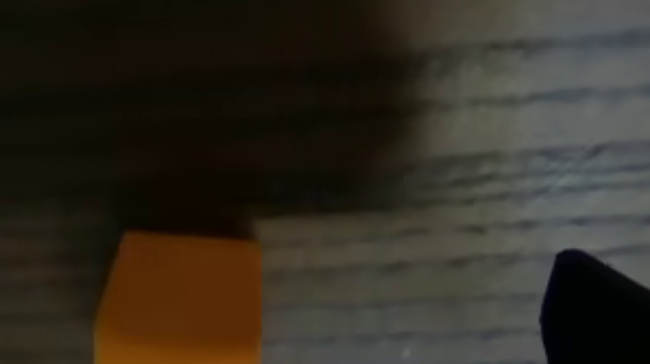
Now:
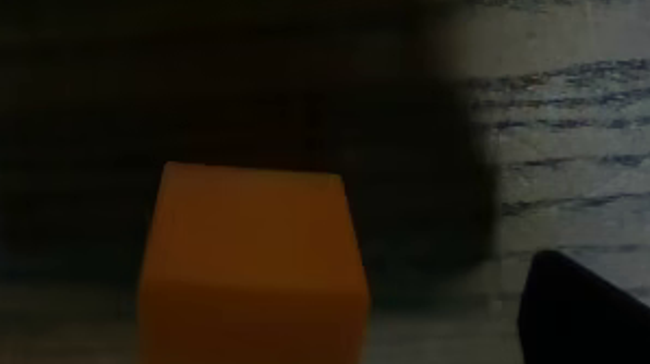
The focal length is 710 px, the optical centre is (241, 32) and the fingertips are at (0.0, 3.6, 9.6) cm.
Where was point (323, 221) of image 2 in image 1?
[238, 283]
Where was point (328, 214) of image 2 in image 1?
[242, 277]
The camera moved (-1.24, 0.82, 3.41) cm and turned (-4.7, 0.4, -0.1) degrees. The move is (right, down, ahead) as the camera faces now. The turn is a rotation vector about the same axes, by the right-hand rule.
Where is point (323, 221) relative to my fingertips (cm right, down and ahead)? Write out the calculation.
In image 1: (238, 283)
Lens distortion: small
Corrected for the turn = (238, 283) rotated by (4.7, -0.4, 0.1) degrees = (233, 219)
Disparity in x = 233 - 323 = -90 px
Pixels from centre = 233 - 241 = -8 px
Depth = (focal length * move right - pixels from centre * move ahead) / disparity = (710 * (-1.24) - (-8) * 3.41) / (-90) = (-880.4 - (-27.28)) / (-90) = -853.12 / (-90) = 9.5 cm
Right of the camera = (x - centre x) * depth / focal length = (323 - 241) * 9.5 / 710 = 1.1 cm
Down from the camera = (y - centre y) * depth / focal length = (221 - 32) * 9.5 / 710 = 2.5 cm
From the fingertips = (right, down, depth) - fingertips = (1.1, 2.5, 9.5) - (0.0, 3.6, 9.6) = (1.1, -1.1, -0.1) cm
Between the fingers? yes
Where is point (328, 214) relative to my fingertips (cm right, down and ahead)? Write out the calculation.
In image 1: (242, 277)
Lens distortion: small
Corrected for the turn = (242, 277) rotated by (4.7, -0.4, 0.1) degrees = (237, 213)
Disparity in x = 237 - 328 = -91 px
Pixels from centre = 237 - 241 = -4 px
Depth = (focal length * move right - pixels from centre * move ahead) / disparity = (710 * (-1.24) - (-4) * 3.41) / (-91) = (-880.4 - (-13.64)) / (-91) = -866.76 / (-91) = 9.5 cm
Right of the camera = (x - centre x) * depth / focal length = (328 - 241) * 9.5 / 710 = 1.2 cm
Down from the camera = (y - centre y) * depth / focal length = (214 - 32) * 9.5 / 710 = 2.4 cm
From the fingertips = (right, down, depth) - fingertips = (1.2, 2.4, 9.5) - (0.0, 3.6, 9.6) = (1.2, -1.2, -0.1) cm
Between the fingers? maybe
